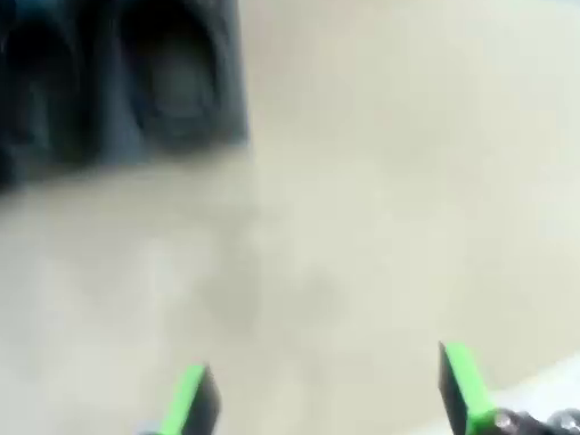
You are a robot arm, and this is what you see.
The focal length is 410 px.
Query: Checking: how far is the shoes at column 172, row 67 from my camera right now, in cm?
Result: 32.5 centimetres.
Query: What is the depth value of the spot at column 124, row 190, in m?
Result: 0.383 metres.
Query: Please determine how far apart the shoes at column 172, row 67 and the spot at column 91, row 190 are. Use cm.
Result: 14.6 centimetres.
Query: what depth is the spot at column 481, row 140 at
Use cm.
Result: 46.4 centimetres.
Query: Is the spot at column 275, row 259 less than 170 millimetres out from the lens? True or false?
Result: False.
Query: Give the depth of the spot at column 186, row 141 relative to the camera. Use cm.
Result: 34.0 centimetres.
